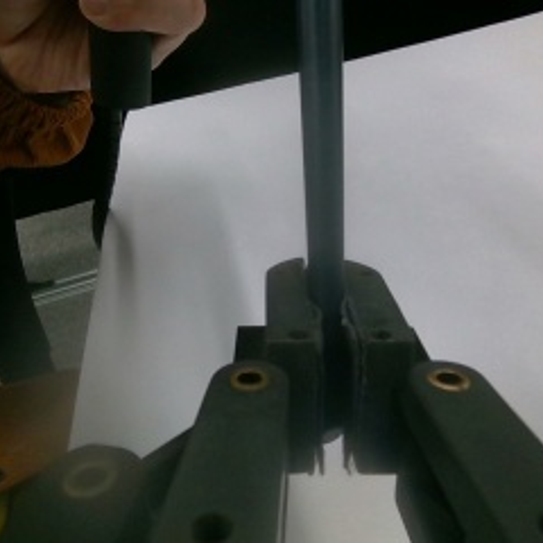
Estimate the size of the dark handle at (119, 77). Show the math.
Physical span ≈ 2.7 cm
Opposite edges: (119, 32), (119, 107)
Span in the image = 107 - 32 = 75 px
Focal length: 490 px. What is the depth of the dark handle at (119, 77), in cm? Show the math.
Distance from the camera = focal length · physical span / span in the image = 490 · 2.7 / 75 = 17.6 cm
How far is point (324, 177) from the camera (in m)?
0.085
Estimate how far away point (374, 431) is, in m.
0.078
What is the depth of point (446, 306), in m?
0.234
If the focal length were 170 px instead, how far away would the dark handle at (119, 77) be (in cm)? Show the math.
Distance from the camera = focal length · physical span / span in the image = 170 · 2.7 / 75 = 6.1 cm
